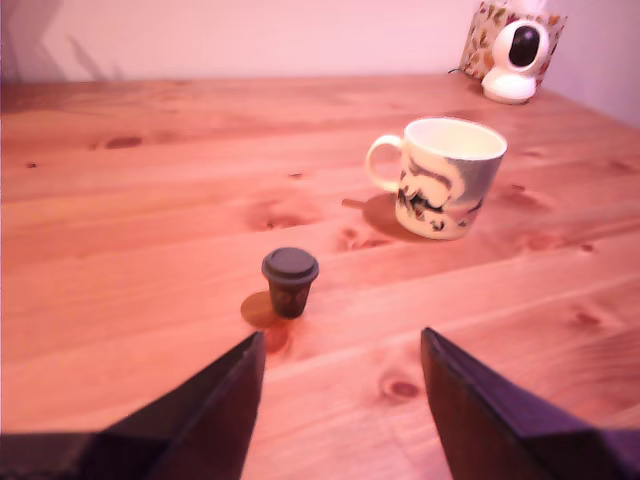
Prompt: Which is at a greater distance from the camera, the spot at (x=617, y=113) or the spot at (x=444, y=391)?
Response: the spot at (x=617, y=113)

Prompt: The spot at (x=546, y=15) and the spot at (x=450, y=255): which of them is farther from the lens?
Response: the spot at (x=546, y=15)

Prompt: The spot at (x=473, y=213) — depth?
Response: 38.8 cm

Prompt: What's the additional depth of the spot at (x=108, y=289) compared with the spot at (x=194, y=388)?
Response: 21.7 cm

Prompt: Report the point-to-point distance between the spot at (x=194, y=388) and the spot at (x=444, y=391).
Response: 5.6 cm

